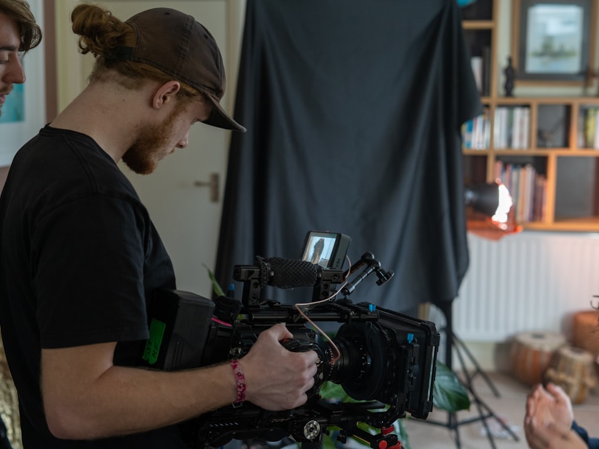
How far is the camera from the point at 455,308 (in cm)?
395

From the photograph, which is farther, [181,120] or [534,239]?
[534,239]

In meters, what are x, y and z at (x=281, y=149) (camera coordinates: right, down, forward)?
(-0.06, -0.25, 2.39)

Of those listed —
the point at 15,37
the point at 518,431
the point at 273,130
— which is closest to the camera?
the point at 15,37

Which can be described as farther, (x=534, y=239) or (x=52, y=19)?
(x=534, y=239)

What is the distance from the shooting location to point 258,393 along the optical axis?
0.95 metres

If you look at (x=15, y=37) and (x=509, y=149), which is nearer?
(x=15, y=37)

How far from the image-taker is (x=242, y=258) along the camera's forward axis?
2347mm

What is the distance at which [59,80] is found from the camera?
8.74ft

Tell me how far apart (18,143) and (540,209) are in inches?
109

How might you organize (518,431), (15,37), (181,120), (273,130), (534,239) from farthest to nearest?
(534,239), (518,431), (273,130), (15,37), (181,120)

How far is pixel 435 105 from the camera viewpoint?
2496 mm

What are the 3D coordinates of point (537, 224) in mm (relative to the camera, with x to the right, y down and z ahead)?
(1295, 2, 3815)

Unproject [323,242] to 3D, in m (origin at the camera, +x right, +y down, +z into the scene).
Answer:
(0.04, 0.03, 1.23)

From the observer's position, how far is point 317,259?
1222 mm

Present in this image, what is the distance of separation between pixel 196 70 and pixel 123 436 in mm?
527

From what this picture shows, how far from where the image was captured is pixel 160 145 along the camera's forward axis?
1.00m

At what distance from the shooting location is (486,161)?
4.00 m

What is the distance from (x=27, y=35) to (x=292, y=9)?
4.24ft

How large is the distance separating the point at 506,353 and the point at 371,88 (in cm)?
228

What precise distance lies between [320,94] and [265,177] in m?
0.34

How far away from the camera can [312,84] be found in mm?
2410

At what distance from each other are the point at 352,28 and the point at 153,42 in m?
1.56
